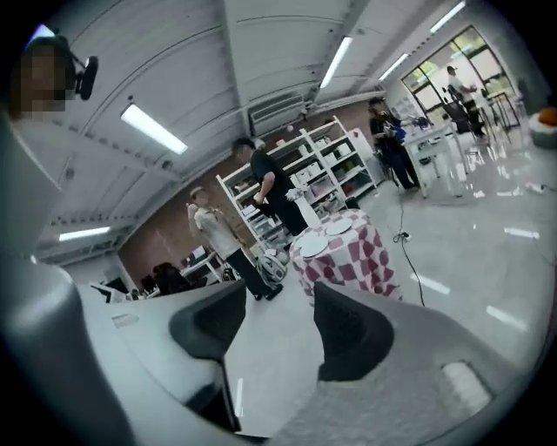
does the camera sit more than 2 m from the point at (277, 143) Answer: yes
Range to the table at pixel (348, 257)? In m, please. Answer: 0.50
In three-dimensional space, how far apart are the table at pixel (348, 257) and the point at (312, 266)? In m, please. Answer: 0.17
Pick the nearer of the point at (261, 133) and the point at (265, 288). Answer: point at (265, 288)
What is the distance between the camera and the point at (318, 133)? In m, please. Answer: 2.66
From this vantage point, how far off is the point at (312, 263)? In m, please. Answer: 0.58
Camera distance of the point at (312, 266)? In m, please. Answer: 0.59
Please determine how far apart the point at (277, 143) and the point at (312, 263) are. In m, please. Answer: 2.60
